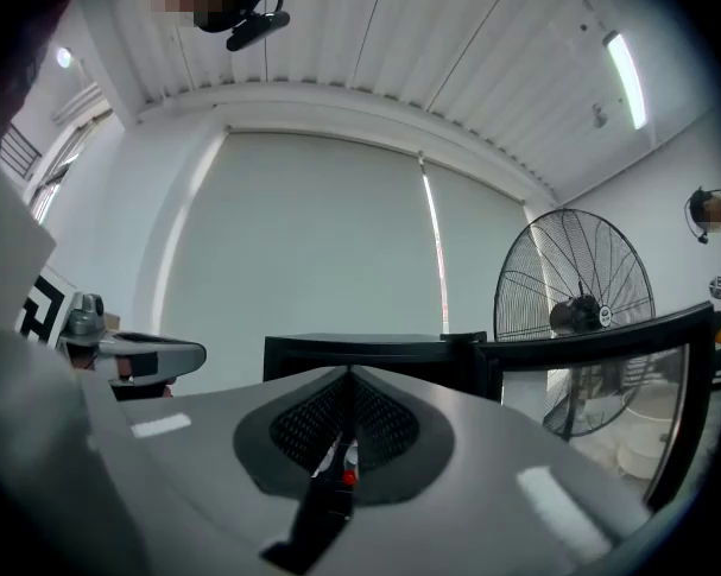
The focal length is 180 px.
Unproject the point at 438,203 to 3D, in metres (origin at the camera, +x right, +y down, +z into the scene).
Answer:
(0.658, -0.695, 1.335)

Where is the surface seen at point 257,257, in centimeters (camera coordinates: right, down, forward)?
(-58.4, -17.2, 90.8)

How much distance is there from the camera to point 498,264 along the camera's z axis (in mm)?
1389

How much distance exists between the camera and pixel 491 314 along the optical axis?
124.8 cm

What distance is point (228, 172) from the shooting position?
0.944 m

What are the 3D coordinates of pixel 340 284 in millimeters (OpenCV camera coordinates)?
(-114, -20, 1000)

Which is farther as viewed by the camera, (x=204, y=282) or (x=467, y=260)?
(x=467, y=260)

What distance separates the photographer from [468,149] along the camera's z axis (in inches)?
53.93

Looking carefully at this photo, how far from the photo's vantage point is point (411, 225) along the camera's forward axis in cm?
121.3

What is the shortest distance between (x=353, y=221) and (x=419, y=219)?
0.517 meters

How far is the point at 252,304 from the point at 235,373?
15.02 inches

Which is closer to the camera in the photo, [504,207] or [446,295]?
[446,295]

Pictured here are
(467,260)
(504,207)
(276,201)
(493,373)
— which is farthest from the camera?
(504,207)

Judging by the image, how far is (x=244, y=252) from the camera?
0.891 metres

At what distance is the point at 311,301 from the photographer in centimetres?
94.5

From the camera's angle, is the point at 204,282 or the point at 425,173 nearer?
the point at 204,282

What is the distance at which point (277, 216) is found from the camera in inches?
38.57

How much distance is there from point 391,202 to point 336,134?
785 mm

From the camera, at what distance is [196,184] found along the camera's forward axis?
85.0 centimetres

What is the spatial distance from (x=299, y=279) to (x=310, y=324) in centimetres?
25.4

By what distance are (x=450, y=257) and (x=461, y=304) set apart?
0.356m

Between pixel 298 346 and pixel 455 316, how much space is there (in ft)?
3.773

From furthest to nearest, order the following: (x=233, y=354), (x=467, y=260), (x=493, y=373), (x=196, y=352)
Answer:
(x=467, y=260)
(x=233, y=354)
(x=493, y=373)
(x=196, y=352)
